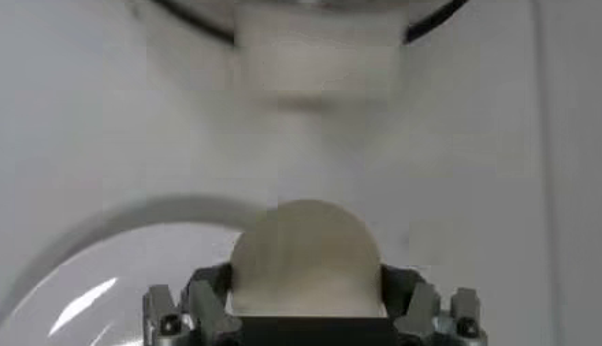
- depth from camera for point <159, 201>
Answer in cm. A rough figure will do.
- about 39cm
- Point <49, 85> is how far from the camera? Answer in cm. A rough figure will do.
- about 38cm
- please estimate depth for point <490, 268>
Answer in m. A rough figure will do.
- about 0.43m
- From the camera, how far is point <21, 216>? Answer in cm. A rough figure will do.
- about 37cm
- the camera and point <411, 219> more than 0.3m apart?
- yep
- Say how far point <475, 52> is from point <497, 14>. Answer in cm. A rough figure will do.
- about 5cm
